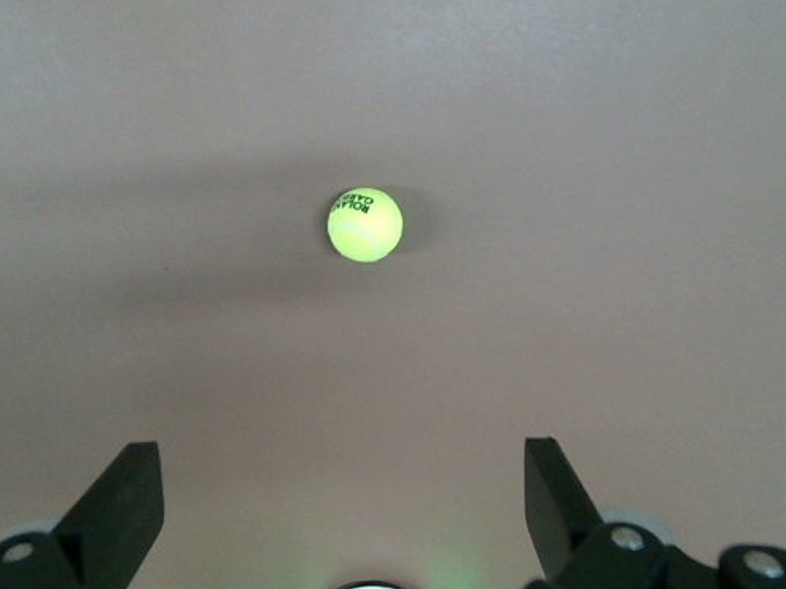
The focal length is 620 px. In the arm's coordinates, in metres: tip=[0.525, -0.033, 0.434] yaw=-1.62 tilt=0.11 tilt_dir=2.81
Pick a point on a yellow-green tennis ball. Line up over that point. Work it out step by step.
Yellow-green tennis ball: pixel (365, 222)
Where the gripper would land: (380, 191)
Offset right in the picture ≈ -0.013 m
Offset up in the picture ≈ -0.023 m
Picture right, in the arm's axes = (cos(yaw), sin(yaw)) = (cos(-1.62), sin(-1.62)) = (-0.049, -0.999)
Picture up, in the arm's axes = (-sin(yaw), cos(yaw)) = (0.999, -0.049)
Move = offset right · picture right + offset up · picture up = -0.013 · (-0.049, -0.999) + (-0.023) · (0.999, -0.049) = (-0.022, 0.014) m
Goal = tip + move = (0.525, -0.033) + (-0.022, 0.014) = (0.503, -0.019) m
Distance to move = √((-0.022)² + 0.014²) = 0.026 m
Lined up to begin with (within 0.02 m)? 0.026 ≥ 0.02, so no
